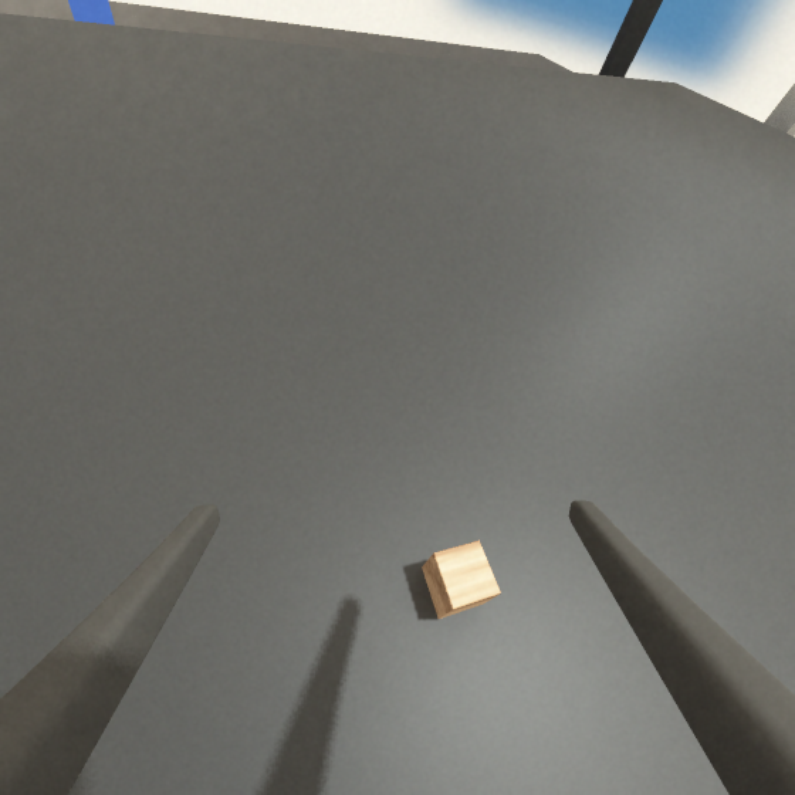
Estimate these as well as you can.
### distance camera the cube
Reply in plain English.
From the lens, the cube is about 17.7 centimeters away.

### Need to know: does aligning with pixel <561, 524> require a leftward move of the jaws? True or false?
False.

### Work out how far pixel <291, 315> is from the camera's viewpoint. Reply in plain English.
Pixel <291, 315> is at a depth of 29.5 centimeters.

